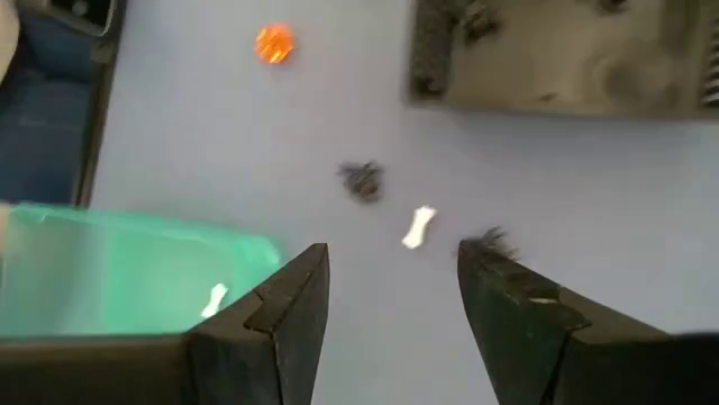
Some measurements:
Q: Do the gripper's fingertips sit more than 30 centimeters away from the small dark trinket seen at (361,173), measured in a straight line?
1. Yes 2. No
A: 2
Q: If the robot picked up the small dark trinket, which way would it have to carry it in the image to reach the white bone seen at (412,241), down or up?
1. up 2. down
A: 2
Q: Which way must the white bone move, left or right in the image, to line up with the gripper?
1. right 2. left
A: 2
